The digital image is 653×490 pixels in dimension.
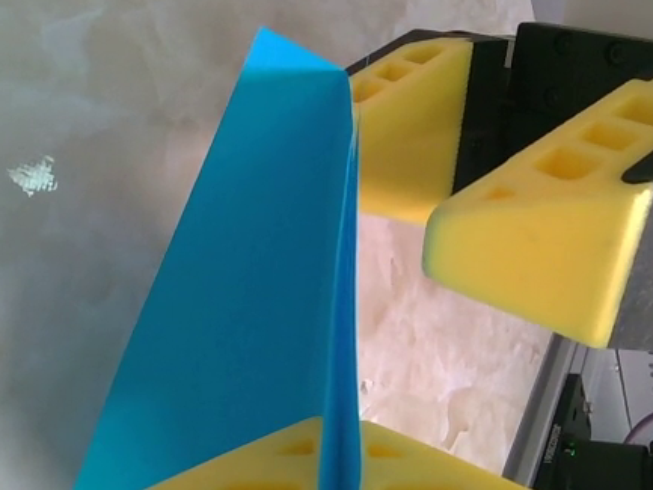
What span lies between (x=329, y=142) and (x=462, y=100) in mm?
52

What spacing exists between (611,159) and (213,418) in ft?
0.284

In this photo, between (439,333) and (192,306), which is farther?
(439,333)

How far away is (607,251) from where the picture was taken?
92 millimetres

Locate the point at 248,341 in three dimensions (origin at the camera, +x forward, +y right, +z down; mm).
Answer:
(118, -15, 19)

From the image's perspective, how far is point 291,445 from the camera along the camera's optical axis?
82 millimetres

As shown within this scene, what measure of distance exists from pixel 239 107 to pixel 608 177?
0.259 feet

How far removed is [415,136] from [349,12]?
0.444 feet

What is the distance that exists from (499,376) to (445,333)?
0.300 feet

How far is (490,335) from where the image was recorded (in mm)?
382

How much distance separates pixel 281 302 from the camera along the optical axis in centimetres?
11.8

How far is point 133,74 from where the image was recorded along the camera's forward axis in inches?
6.53

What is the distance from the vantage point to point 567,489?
430mm

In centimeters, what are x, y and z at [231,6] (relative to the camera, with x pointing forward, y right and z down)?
(20.1, -3.2, -8.1)

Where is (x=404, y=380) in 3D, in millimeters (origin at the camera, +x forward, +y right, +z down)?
(283, 37, 64)

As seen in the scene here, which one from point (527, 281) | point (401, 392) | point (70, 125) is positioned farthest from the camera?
point (401, 392)

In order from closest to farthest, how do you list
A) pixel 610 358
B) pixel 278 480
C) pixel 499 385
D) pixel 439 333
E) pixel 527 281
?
1. pixel 278 480
2. pixel 527 281
3. pixel 439 333
4. pixel 499 385
5. pixel 610 358

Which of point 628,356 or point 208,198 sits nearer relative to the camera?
point 208,198

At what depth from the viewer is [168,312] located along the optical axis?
0.123 meters

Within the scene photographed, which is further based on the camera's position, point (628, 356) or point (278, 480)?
point (628, 356)

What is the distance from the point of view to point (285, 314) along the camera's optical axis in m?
0.117

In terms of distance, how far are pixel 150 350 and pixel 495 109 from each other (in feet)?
0.371

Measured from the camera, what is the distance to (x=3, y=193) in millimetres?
134
